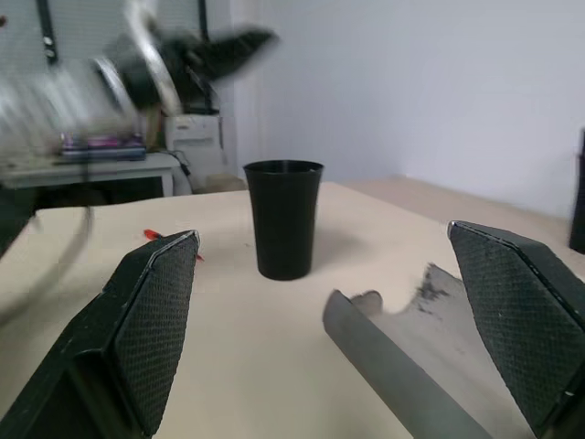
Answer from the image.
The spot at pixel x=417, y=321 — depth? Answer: 30.2 cm
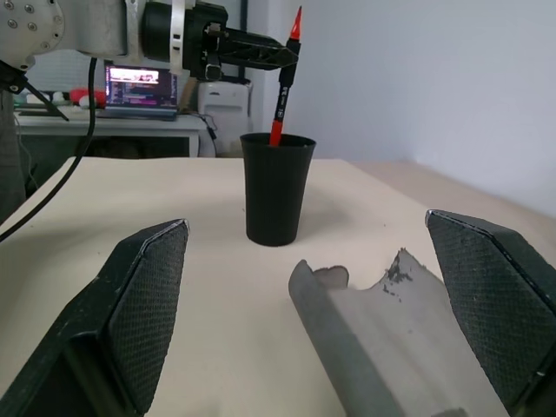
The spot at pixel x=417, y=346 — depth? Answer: 25.4 cm
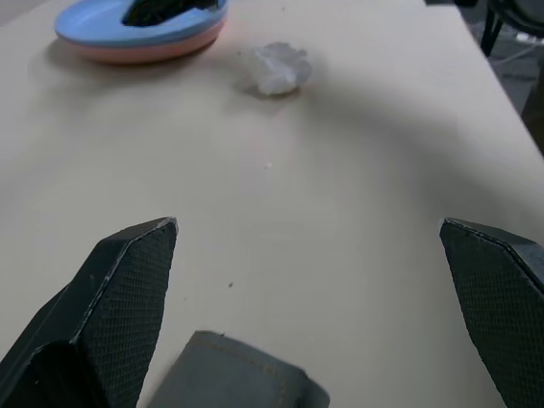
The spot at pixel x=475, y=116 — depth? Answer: 30.2 cm
